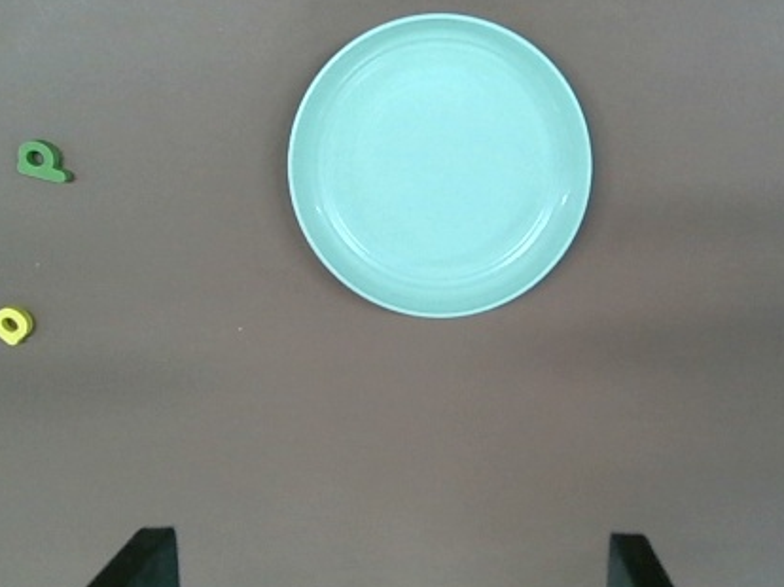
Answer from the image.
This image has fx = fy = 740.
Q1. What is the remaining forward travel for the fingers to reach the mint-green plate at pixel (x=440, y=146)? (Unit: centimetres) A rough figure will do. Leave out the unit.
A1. 35

